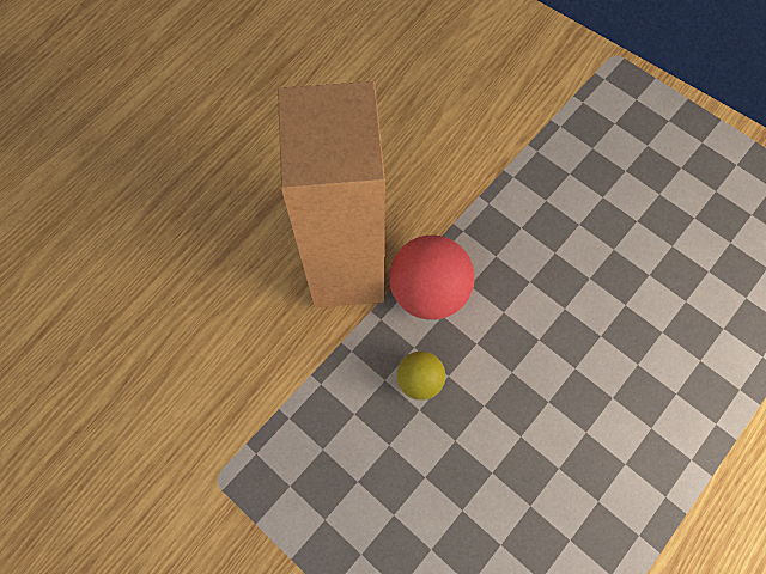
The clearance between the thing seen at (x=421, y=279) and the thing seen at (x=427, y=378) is 27 millimeters.
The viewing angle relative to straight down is 21°.
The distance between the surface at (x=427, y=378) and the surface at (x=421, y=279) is 78 millimeters.
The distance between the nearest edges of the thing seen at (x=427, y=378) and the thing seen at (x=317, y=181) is 57 millimeters.
